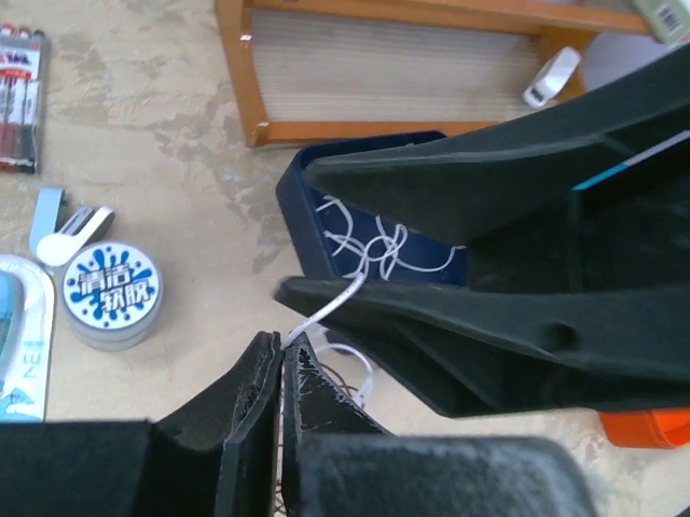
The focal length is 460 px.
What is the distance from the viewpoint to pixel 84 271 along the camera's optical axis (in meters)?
0.286

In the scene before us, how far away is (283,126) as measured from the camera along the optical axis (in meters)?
0.445

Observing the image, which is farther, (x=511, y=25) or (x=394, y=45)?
(x=511, y=25)

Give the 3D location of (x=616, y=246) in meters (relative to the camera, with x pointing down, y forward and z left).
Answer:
(-0.004, 0.142, -0.079)

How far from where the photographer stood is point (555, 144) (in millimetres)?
141

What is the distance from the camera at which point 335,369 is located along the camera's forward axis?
0.414 meters

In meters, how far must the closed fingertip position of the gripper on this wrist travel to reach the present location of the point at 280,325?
0.263

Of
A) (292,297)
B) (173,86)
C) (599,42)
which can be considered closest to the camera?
(292,297)

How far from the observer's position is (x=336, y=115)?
0.509 metres

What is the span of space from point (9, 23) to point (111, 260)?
0.894ft

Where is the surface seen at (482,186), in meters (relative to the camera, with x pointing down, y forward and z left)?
(-0.024, 0.160, -0.046)

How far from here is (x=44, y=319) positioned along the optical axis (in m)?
0.324

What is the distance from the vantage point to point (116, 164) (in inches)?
15.29

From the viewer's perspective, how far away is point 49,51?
39.6 cm

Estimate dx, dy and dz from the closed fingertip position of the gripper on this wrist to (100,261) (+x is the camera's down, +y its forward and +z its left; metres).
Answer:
(-0.025, 0.146, 0.142)

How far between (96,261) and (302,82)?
311 millimetres

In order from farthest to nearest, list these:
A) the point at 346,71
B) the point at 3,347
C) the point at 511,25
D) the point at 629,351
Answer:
the point at 511,25 > the point at 346,71 > the point at 3,347 > the point at 629,351

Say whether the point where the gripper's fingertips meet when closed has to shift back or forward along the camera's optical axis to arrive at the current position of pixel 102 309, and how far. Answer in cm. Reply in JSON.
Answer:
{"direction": "forward", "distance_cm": 13.7}

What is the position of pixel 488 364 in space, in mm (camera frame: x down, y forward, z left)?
(33, 149, -45)

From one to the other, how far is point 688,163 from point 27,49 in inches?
18.16

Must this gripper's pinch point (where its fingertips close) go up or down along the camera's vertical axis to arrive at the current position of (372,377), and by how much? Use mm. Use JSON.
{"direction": "down", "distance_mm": 83}

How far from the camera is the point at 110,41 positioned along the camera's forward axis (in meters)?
0.425

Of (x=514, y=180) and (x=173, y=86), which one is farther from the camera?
(x=173, y=86)

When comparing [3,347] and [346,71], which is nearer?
[3,347]

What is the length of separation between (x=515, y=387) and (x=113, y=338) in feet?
0.822

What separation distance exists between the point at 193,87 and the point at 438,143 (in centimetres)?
36.6

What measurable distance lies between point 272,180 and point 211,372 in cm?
19.1
